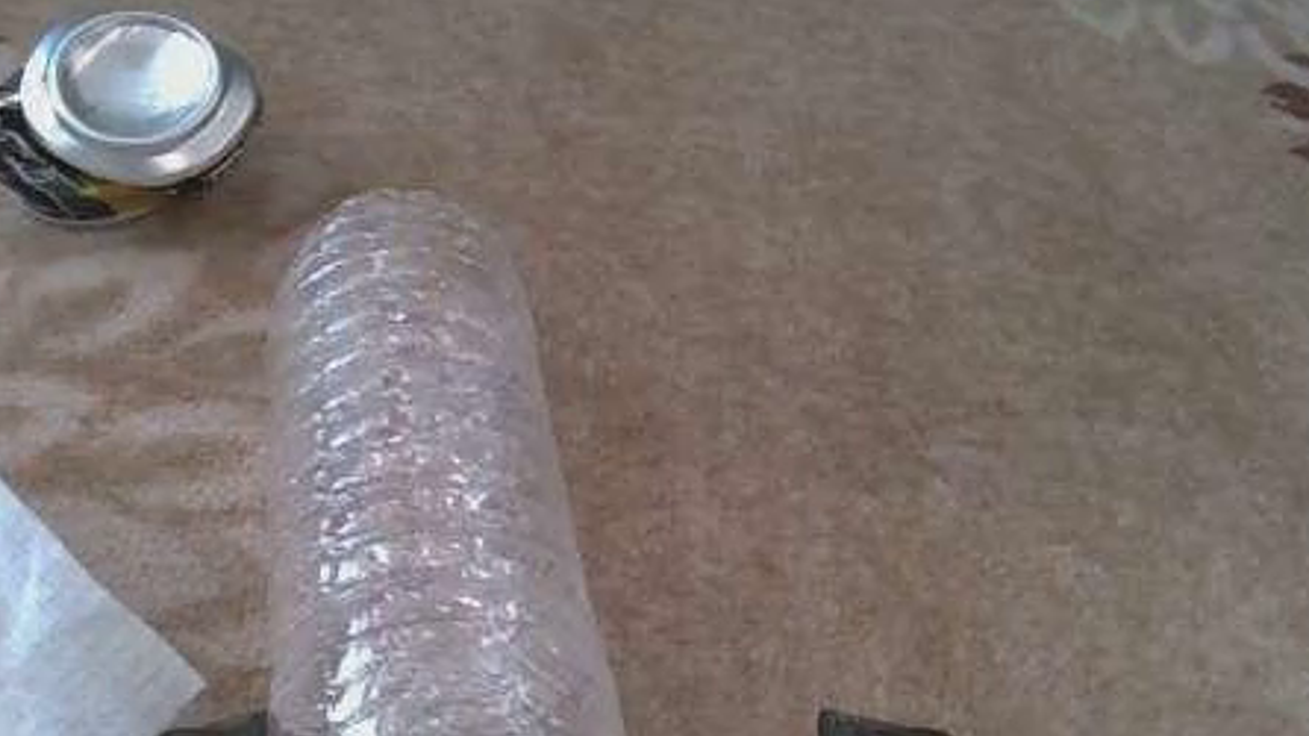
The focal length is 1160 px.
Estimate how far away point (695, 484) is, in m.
0.299
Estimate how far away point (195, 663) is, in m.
0.247
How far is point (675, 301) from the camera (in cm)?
34.9
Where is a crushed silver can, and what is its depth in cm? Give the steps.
Position in the image: (130, 107)
Edges: (14, 190), (218, 41)
Apparent size = √((218 - 14)² + (190 - 41)²) = 253 px
Actual size ≈ 7.3 cm
Distance = focal length · actual size / apparent size = 1160 · 7.3 / 253 = 33.5 cm
